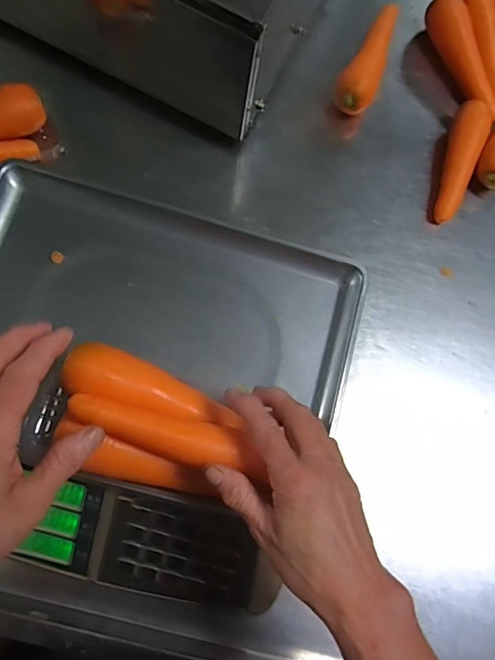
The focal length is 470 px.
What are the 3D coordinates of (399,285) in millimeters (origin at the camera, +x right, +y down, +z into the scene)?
(180, -51, 563)

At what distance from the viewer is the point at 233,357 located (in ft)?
1.357

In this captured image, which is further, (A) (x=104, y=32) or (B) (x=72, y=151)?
(A) (x=104, y=32)

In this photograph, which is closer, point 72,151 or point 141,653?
point 141,653

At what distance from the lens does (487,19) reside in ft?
2.044

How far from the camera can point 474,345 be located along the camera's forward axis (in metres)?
0.551

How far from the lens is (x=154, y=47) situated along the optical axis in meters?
0.623

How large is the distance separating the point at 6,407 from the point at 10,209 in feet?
0.744

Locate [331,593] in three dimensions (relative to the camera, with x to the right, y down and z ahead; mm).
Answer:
(50, 156, 265)

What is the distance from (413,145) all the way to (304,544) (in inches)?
20.87

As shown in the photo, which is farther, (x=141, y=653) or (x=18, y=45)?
(x=18, y=45)

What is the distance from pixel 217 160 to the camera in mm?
608

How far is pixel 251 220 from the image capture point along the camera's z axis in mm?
580

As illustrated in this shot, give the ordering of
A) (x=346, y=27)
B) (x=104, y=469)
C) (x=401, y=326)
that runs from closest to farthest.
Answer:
(x=104, y=469), (x=401, y=326), (x=346, y=27)

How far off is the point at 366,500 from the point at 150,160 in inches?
18.79

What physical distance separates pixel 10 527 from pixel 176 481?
0.128 m

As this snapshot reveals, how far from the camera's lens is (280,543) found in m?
0.281

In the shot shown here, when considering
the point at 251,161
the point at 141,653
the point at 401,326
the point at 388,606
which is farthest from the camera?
the point at 251,161

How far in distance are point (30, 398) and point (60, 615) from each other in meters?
0.284

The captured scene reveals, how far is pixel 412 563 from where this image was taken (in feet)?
1.596

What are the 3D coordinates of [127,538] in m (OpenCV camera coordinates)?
(-0.108, 0.188, 0.406)

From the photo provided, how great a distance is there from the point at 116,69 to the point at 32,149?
176 mm

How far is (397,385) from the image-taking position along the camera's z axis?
0.540 m
